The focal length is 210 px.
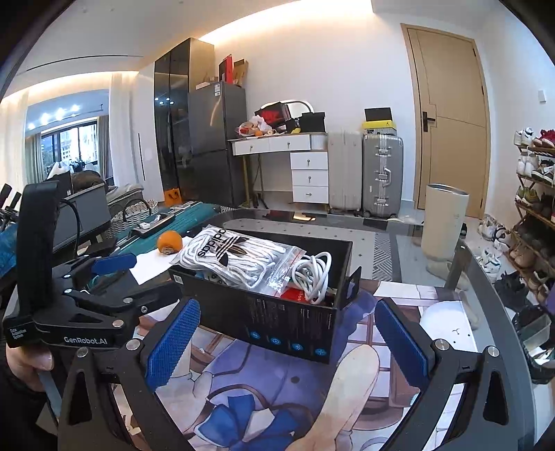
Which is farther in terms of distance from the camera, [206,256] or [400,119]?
[400,119]

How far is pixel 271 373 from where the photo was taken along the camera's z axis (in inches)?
6.55

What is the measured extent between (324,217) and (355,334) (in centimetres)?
38.4

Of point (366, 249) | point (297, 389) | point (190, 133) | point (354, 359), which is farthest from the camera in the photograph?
point (190, 133)

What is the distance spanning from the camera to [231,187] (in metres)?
2.157

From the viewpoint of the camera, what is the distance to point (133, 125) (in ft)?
7.732

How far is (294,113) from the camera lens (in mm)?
1996

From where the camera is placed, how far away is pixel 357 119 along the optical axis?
1.822 metres

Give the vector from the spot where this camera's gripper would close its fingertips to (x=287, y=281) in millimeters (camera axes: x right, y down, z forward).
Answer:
(-1, 1, 67)

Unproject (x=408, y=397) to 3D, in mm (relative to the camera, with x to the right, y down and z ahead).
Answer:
(104, 134, 123)

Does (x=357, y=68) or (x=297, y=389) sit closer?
(x=297, y=389)

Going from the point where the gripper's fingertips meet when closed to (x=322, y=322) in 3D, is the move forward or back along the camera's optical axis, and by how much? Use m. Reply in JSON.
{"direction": "forward", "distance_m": 0.023}

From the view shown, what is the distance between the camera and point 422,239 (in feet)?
1.128

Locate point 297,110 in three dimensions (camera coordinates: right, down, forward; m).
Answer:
(0.103, -1.389, 1.964)

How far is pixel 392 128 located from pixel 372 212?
777 mm

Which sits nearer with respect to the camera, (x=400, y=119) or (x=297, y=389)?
(x=297, y=389)

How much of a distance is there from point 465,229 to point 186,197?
3.074 m

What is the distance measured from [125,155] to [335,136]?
10.386ft

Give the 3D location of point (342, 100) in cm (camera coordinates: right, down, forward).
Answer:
(55.4, -142.3, 177.9)

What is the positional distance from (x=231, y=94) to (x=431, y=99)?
2.089m

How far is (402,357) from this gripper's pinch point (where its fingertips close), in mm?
76

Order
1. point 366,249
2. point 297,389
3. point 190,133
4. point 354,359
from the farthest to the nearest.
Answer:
1. point 190,133
2. point 366,249
3. point 354,359
4. point 297,389

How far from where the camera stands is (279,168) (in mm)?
2341

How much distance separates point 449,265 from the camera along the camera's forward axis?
299 millimetres

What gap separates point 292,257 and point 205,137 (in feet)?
7.521

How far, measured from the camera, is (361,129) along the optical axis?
5.850 feet

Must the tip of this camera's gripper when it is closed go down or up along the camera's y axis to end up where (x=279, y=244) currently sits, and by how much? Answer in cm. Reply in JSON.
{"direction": "up", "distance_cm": 3.2}
